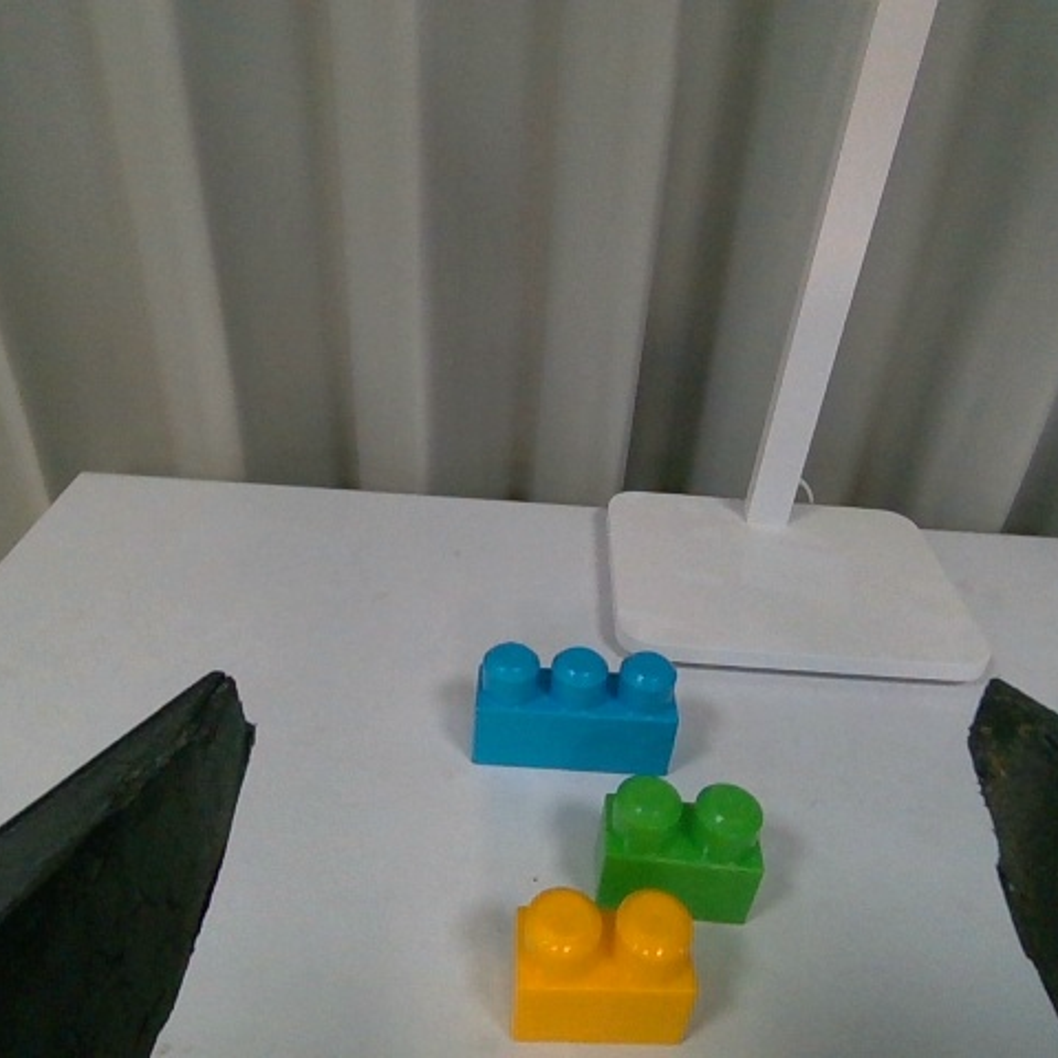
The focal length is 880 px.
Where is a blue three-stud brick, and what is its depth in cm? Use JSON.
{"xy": [576, 706], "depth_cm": 40.6}
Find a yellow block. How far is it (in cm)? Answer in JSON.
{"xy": [607, 966], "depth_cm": 30.1}
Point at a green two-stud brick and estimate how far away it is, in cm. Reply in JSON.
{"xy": [686, 843], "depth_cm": 34.8}
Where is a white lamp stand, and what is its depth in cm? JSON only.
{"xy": [796, 587], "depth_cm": 55.7}
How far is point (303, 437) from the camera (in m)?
0.69
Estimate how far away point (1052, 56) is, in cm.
53.4
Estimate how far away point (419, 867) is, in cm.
38.0
